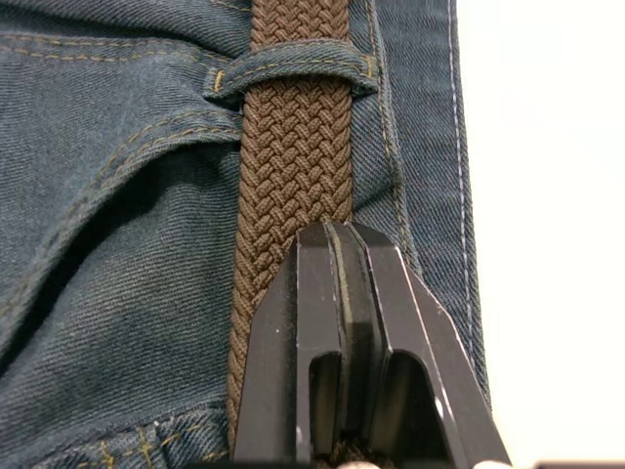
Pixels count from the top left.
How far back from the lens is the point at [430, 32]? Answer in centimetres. 12.4
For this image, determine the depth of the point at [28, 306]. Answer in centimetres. 8.1
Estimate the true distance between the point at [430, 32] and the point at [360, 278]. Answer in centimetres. 9.7
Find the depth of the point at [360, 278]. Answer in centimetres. 6.7
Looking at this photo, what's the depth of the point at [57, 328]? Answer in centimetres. 7.7
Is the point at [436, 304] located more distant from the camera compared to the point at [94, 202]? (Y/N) N
